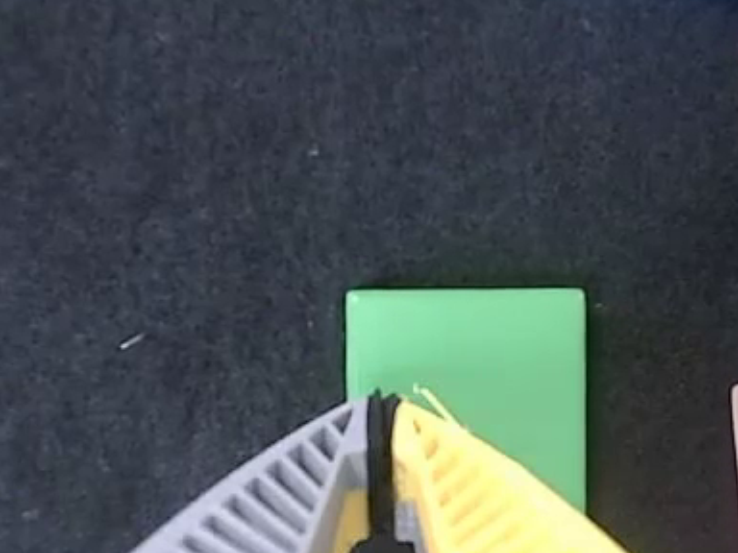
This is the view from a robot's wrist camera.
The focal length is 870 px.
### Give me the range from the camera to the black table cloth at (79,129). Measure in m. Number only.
0.135

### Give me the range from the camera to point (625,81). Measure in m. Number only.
0.132

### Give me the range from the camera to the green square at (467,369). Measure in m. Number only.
0.127

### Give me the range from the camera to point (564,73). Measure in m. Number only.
0.132

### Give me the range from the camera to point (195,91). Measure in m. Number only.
0.135

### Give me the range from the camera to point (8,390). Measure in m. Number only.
0.135

